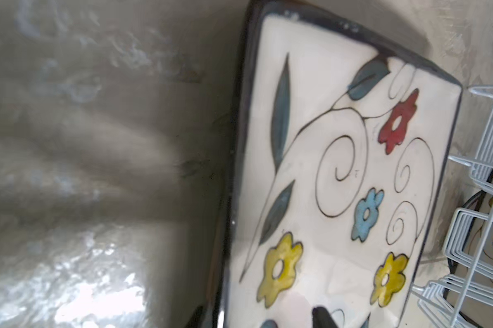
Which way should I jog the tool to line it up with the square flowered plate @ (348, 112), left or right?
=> right
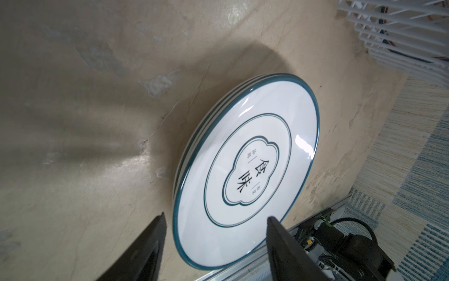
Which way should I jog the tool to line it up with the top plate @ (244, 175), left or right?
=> right
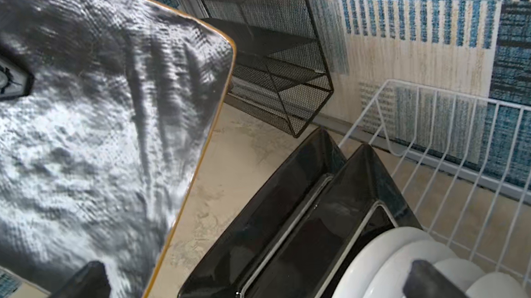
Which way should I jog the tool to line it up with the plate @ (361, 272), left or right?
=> right
